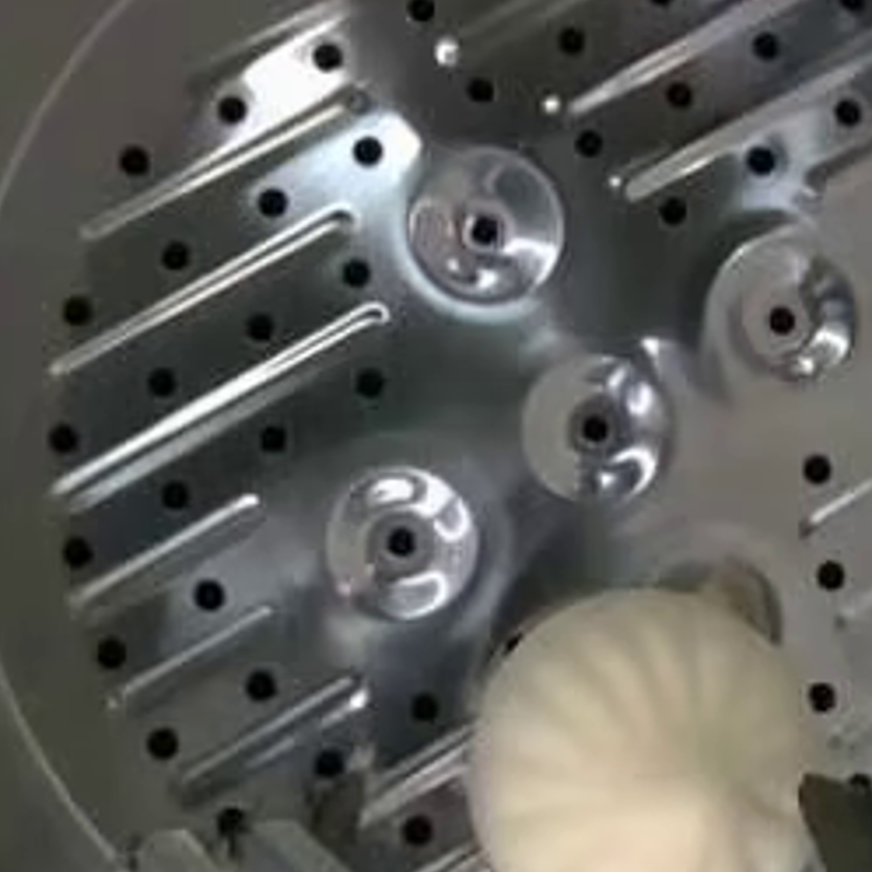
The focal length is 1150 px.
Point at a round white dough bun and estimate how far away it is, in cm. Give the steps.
Pixel: (646, 744)
Edges: (474, 749), (817, 749)
Apparent size = 817 - 474 = 343 px
Real size ~ 7.0 cm
Distance = focal length * real size / apparent size = 1150 * 7.0 / 343 = 23.5 cm
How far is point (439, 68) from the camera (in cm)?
26.3
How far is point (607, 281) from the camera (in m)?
0.27
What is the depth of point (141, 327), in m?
0.26
